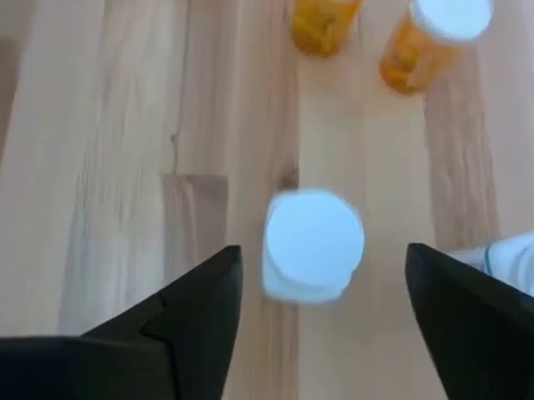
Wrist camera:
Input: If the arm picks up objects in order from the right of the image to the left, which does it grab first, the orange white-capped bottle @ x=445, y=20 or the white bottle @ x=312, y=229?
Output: The orange white-capped bottle
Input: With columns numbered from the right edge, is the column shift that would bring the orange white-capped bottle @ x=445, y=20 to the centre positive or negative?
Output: Positive
